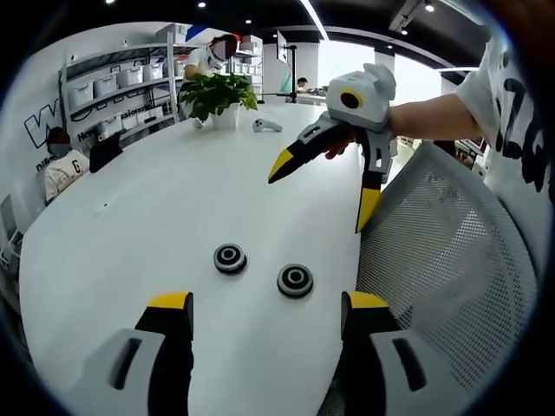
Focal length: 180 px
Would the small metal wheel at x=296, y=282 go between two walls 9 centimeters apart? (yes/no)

yes

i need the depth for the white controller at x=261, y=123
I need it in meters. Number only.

0.717

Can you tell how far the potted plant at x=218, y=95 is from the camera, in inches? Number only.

25.2

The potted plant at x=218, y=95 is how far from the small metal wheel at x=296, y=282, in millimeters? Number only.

766

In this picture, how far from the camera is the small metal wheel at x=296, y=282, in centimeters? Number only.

19.8

